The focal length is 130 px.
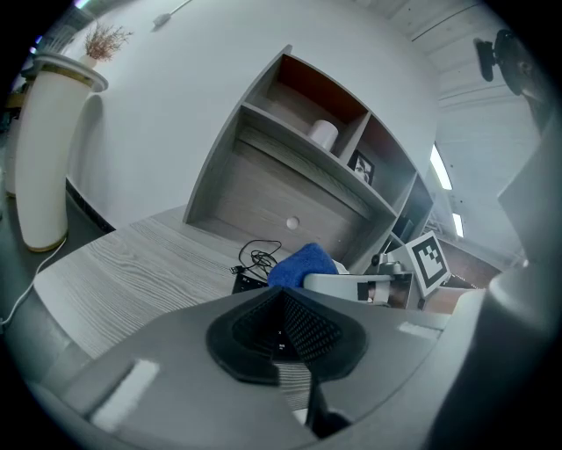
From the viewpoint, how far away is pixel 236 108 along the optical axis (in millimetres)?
248

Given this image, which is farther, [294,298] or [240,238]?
[240,238]

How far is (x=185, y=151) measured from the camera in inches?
15.22

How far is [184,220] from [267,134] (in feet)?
1.150

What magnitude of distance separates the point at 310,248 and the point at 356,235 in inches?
18.69

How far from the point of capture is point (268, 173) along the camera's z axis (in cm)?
43.4

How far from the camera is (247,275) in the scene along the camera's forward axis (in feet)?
0.880

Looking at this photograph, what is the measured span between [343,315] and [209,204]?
47.6 cm

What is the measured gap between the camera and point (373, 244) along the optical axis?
458 mm

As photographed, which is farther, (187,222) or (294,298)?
(187,222)

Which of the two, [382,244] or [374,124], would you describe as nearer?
[374,124]

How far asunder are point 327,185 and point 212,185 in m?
0.391

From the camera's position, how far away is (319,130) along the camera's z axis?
32.4 centimetres

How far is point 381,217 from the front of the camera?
1.546ft

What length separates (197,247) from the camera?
258mm

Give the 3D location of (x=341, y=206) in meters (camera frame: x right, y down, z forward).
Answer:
(0.248, -0.066, 0.509)

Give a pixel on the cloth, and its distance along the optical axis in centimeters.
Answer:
(300, 262), 17.0 centimeters

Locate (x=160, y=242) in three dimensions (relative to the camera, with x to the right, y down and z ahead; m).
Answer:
(-0.232, 0.037, 0.203)
